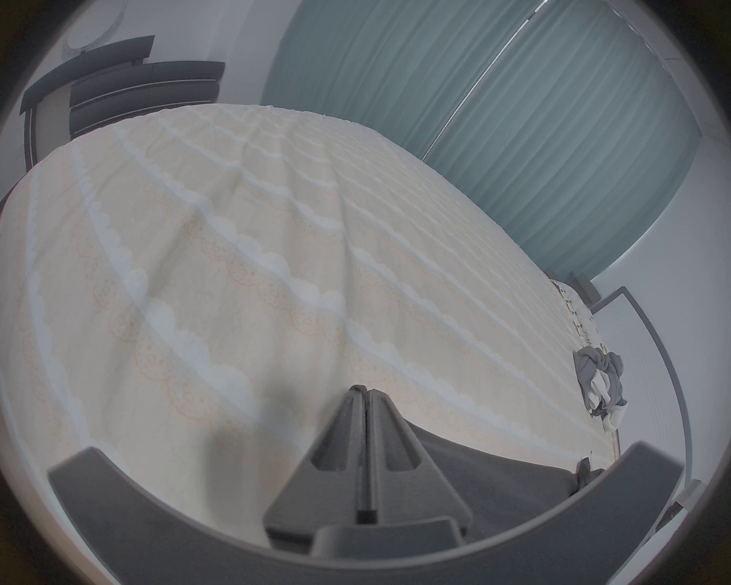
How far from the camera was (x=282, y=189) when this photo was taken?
0.18 m

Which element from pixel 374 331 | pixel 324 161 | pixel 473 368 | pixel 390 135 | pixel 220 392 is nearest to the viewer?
pixel 220 392

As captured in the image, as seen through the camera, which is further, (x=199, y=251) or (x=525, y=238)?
(x=525, y=238)

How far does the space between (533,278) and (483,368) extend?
0.70 m

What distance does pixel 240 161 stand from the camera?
0.18 m

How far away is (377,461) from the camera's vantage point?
48 mm

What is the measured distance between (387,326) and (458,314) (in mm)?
105

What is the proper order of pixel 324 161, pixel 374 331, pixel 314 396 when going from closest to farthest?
pixel 314 396, pixel 374 331, pixel 324 161

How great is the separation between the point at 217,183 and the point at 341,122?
2.531 ft

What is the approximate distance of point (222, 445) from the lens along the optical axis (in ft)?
0.21

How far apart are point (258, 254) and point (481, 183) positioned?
155.4 centimetres

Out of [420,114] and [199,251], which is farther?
[420,114]

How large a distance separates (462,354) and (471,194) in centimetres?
146.6

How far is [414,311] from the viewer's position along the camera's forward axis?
0.579 ft

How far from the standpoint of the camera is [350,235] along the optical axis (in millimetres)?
196

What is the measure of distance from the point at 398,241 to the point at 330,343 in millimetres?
162

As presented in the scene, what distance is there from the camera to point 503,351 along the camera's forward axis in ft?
0.71

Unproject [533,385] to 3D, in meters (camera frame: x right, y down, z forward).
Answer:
(0.239, 0.132, 0.211)

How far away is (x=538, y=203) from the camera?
1.05m

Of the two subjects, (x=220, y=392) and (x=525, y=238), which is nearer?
(x=220, y=392)

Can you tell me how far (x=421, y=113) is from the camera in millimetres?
1032

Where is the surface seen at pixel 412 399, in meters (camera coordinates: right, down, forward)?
(0.033, 0.074, 0.125)

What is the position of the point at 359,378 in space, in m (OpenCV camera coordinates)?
(-0.004, 0.053, 0.117)
